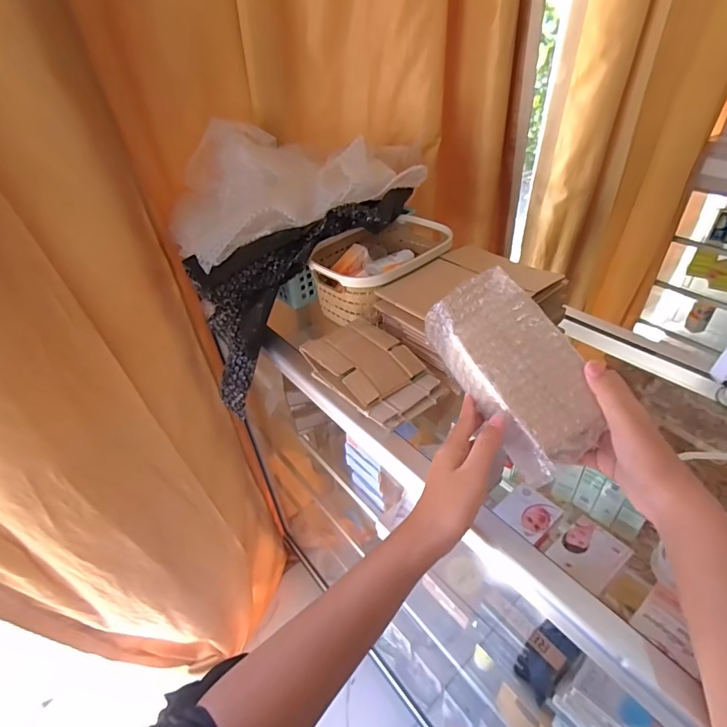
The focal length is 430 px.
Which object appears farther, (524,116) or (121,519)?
(524,116)

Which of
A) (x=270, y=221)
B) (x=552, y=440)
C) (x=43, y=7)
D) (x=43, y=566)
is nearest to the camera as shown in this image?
(x=552, y=440)

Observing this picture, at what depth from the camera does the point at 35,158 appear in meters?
0.509

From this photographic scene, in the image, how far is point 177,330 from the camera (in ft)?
2.557

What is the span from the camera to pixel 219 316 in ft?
2.295

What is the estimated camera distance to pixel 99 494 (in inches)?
26.56

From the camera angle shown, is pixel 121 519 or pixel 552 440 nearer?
pixel 552 440

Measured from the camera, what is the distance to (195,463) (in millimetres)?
860

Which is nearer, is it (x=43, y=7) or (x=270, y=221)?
(x=43, y=7)

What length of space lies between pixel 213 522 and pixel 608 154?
1.300 m

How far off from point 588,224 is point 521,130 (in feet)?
1.588

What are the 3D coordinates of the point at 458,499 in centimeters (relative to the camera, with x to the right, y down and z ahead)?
(7.5, 10.8, 34.0)

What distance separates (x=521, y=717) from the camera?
57.4cm

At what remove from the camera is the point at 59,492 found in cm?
63.2

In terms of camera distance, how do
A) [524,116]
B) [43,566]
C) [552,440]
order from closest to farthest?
[552,440] < [43,566] < [524,116]

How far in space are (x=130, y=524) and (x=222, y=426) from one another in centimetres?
23.4

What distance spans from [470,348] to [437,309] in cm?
4.9

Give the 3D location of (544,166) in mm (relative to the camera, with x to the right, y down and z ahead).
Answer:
(473, -516, 1120)

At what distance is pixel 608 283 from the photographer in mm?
1500

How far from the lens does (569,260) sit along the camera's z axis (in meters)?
1.252

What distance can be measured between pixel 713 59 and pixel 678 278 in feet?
3.231

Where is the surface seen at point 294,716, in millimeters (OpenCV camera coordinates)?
(-50, 259, 313)

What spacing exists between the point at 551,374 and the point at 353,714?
3.932 ft
